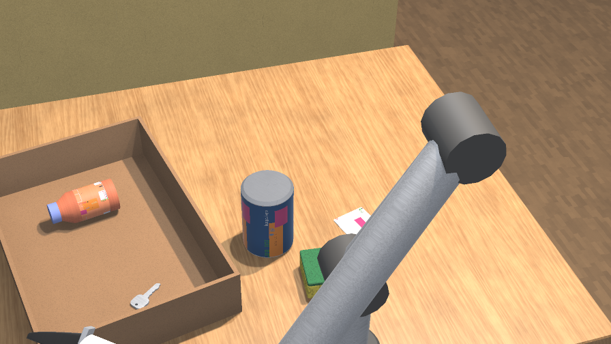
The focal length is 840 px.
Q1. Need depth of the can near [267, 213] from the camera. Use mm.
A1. 1149 millimetres

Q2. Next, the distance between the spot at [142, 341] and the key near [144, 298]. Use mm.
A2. 83 millimetres

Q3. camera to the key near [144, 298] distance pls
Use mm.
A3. 1144 millimetres

